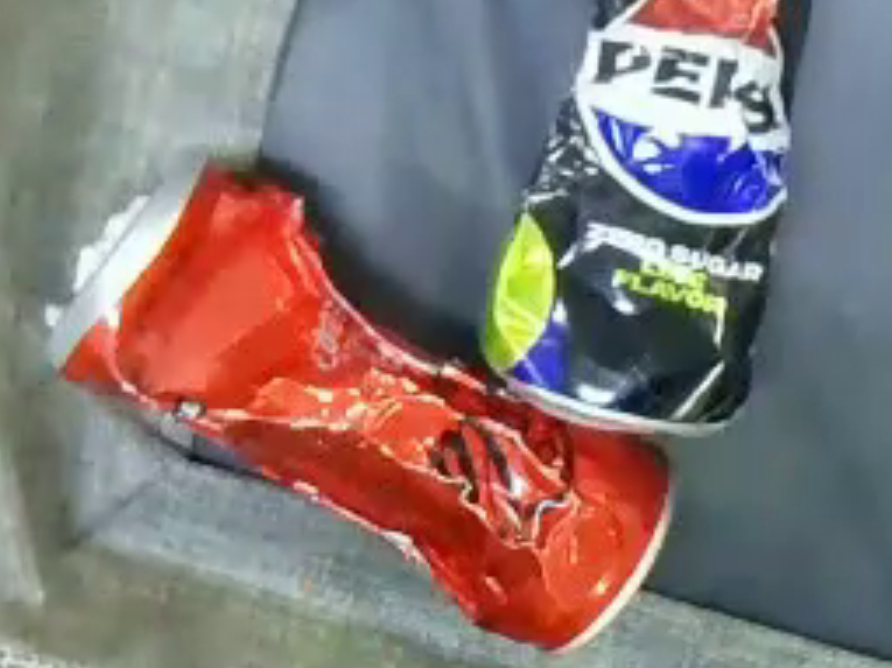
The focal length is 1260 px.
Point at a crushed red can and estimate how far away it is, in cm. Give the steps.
Position in the image: (211, 320)
Edges: (102, 240), (648, 567)
Apparent span = √((648 − 102)² + (567 − 240)²) = 636 px
Physical span ≈ 13.1 cm
Distance = focal length × physical span / apparent span = 1260 × 13.1 / 636 = 26.0 cm
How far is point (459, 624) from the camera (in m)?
0.30
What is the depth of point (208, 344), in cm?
24.6
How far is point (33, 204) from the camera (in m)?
0.24
